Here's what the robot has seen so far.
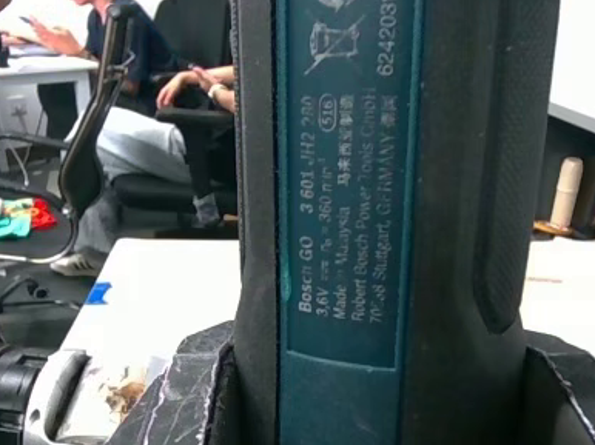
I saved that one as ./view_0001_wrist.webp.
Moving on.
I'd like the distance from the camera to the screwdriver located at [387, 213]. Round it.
6 centimetres

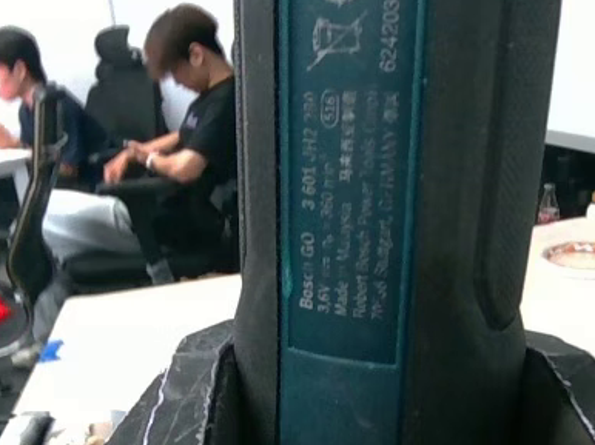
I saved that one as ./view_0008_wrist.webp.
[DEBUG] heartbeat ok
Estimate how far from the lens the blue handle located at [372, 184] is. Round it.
6 centimetres

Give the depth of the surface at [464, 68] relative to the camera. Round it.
6 centimetres

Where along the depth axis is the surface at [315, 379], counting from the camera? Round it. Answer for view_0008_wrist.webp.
7 centimetres

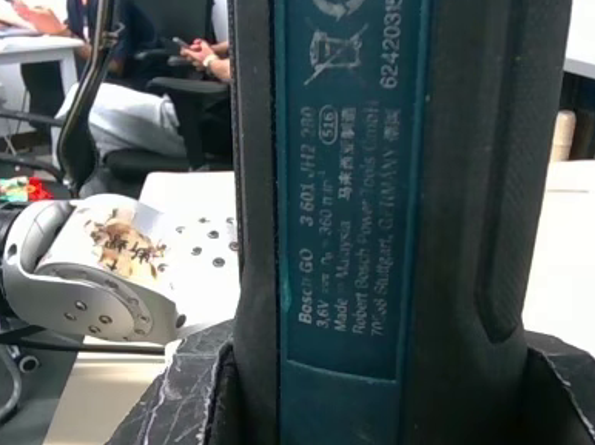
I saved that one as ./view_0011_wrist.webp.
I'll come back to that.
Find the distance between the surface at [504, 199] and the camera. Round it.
6 centimetres

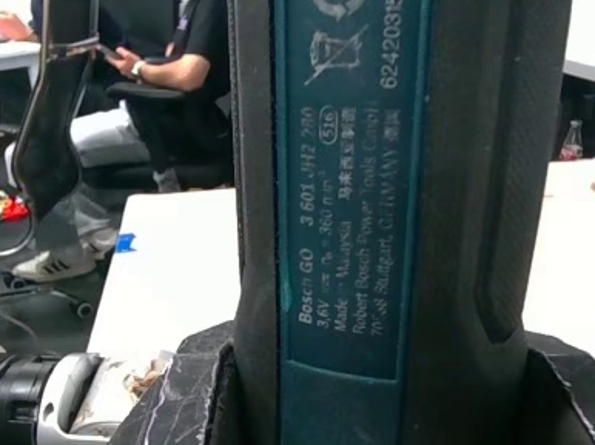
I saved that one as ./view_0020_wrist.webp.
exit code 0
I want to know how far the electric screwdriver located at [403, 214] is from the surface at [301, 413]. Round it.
3 centimetres

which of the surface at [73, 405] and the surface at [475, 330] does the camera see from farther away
the surface at [73, 405]

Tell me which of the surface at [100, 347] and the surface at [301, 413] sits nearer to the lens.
the surface at [301, 413]

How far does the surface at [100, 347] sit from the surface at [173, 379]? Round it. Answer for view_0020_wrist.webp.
40 centimetres

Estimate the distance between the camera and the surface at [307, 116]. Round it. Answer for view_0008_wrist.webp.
6 centimetres

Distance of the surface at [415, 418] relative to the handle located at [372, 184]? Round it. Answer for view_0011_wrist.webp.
3 centimetres

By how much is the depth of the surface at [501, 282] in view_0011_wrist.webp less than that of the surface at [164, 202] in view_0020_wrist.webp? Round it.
64 centimetres

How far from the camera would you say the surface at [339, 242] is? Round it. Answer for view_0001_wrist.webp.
6 centimetres

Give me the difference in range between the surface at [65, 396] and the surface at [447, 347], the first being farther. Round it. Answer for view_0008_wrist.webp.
43 centimetres

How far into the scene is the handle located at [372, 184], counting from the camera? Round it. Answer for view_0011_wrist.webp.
6 centimetres

